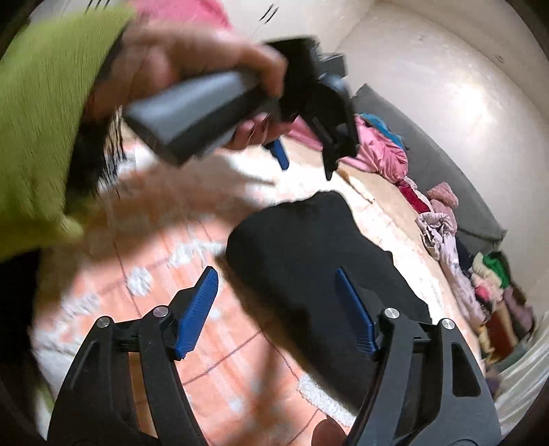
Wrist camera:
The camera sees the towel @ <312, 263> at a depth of 7.4 in.
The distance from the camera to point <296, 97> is 5.9 in.
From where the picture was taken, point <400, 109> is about 69.2 in away.
